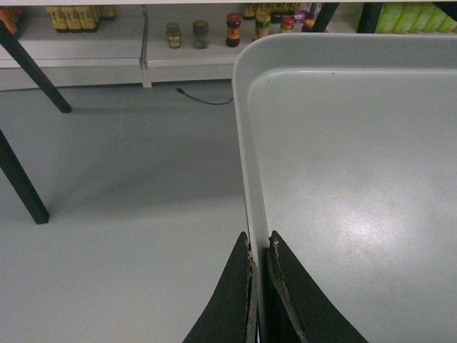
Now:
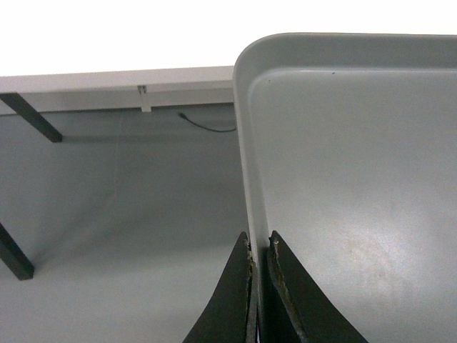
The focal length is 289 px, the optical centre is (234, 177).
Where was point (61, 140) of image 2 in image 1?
[69, 111]
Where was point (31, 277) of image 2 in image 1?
[47, 222]
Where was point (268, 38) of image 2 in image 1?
moved
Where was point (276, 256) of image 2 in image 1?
on the gripper
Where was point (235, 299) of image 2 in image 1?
on the gripper
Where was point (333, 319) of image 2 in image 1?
on the gripper
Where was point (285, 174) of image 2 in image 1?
moved
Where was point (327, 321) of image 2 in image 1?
on the gripper
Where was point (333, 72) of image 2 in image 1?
moved
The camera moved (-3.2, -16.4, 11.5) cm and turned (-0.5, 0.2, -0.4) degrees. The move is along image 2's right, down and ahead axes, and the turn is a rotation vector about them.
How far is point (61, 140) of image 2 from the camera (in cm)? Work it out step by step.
Match in image 1: (69, 111)
Lens distortion: small
Corrected for the turn = (69, 111) rotated by (0.5, -0.2, 0.4) degrees = (68, 107)
Shift in y = 107 - 140 = -33 px
Pixels from centre = 107 - 177 = -70 px
Depth = (focal length · move down - pixels from centre · move ahead) / shift = (289 · (-16.4) - (-70) · 11.5) / (-33) = (-4739.6 - (-805)) / (-33) = -3934.6 / (-33) = 119.2 cm
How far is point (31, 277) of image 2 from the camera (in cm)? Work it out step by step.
Match in image 1: (47, 222)
Lens distortion: small
Corrected for the turn = (47, 222) rotated by (0.5, -0.2, 0.4) degrees = (46, 218)
Shift in y = 218 - 277 = -59 px
Pixels from centre = 218 - 177 = 41 px
Depth = (focal length · move down - pixels from centre · move ahead) / shift = (289 · (-16.4) - 41 · 11.5) / (-59) = (-4739.6 - 471.5) / (-59) = -5211.1 / (-59) = 88.3 cm
